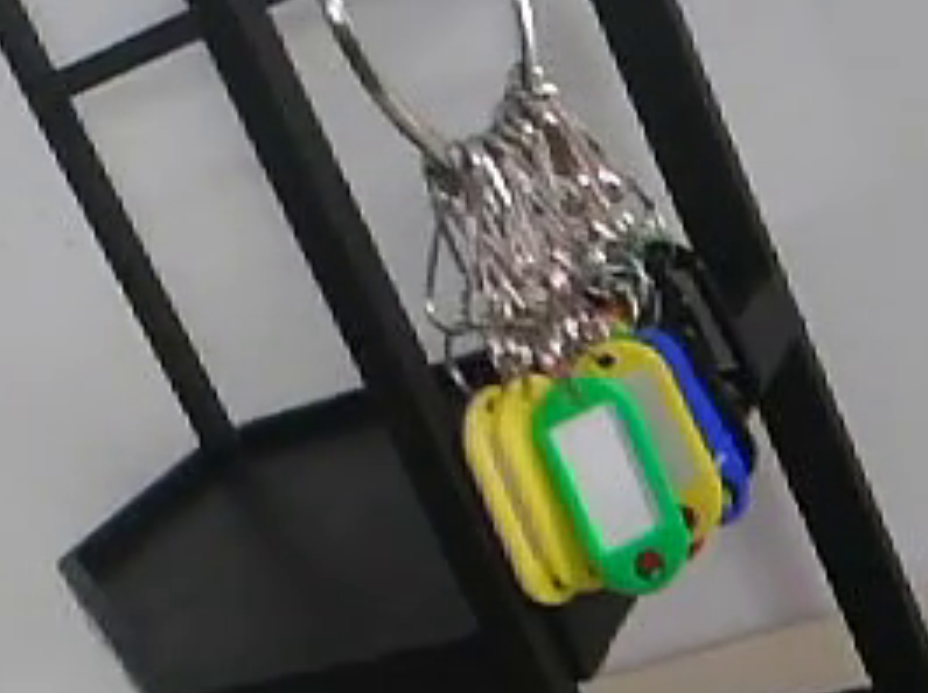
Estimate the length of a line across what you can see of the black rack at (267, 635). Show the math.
Real span ~ 24.4 cm
Edges: (103, 525), (778, 262)
Apparent span = sqrt((778 - 103)**2 + (525 - 262)**2) = 724 px
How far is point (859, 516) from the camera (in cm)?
55.1
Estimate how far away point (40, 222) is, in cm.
73.1
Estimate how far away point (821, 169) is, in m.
0.654
